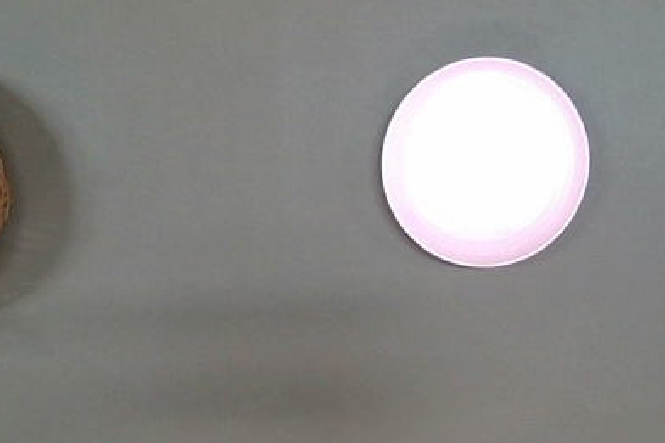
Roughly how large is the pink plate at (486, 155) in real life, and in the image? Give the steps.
Actual size ~ 19.7 cm
Edge pixels: (485, 58), (485, 267)
Size in pixels = 267 - 58 = 209 px
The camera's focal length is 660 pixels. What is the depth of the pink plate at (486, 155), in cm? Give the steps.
Depth = focal length * actual size / size in pixels = 660 * 19.7 / 209 = 62.2 cm
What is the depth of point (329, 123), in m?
0.646
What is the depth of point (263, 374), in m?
0.692
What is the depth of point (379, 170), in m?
0.652
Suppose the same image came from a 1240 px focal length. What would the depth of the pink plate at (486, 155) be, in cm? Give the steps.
Depth = focal length * actual size / size in pixels = 1240 * 19.7 / 209 = 116.9 cm
